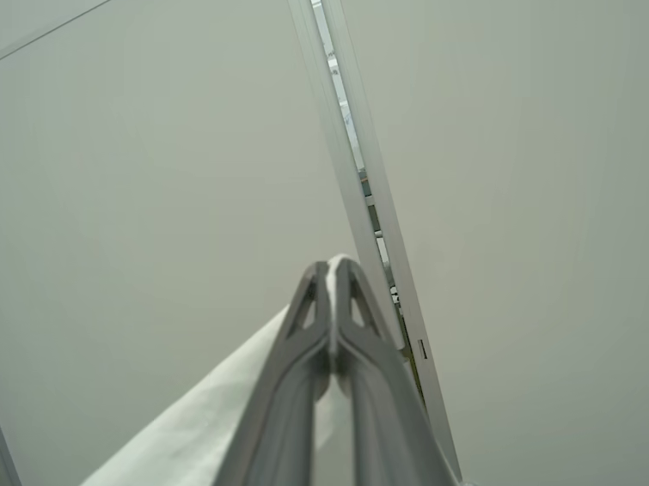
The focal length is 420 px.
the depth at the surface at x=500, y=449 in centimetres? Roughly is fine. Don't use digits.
seventy-one centimetres

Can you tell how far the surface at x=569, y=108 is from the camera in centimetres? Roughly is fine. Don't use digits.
sixty-one centimetres

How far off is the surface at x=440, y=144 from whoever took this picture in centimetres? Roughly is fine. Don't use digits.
sixty-seven centimetres

